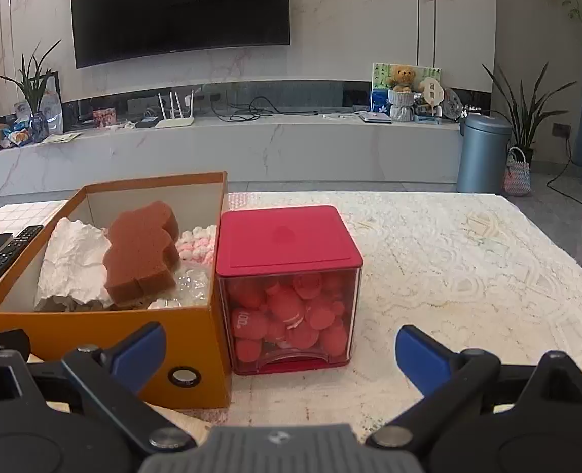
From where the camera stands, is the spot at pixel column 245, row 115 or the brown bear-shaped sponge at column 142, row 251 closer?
the brown bear-shaped sponge at column 142, row 251
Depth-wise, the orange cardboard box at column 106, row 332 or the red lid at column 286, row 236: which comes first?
the orange cardboard box
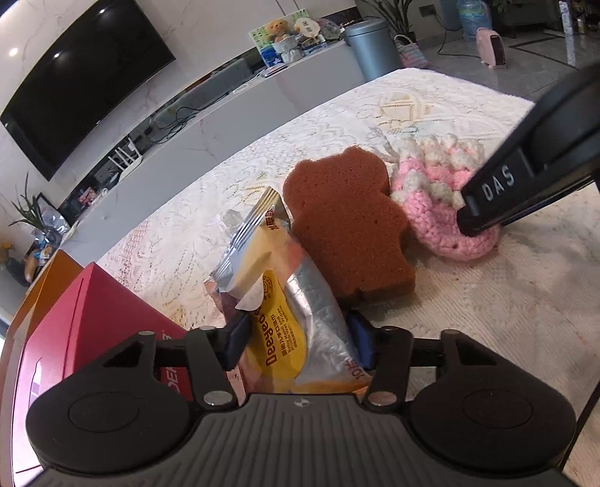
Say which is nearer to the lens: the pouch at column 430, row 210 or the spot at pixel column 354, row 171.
the pouch at column 430, row 210
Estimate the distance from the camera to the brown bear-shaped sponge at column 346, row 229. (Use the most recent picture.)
0.163 meters
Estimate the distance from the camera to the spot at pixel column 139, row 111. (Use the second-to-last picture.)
2.002 meters
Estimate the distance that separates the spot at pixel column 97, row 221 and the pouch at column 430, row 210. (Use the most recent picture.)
2.000 meters
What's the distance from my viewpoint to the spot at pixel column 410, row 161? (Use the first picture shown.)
1.897 meters
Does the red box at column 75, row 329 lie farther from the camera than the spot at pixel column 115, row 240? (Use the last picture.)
nope
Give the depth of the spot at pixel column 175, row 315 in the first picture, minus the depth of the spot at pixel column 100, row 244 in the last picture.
-1.358 meters
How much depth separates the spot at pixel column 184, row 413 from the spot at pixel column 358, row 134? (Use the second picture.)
0.257 meters
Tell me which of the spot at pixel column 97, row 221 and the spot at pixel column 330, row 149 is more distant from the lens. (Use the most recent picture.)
the spot at pixel column 97, row 221
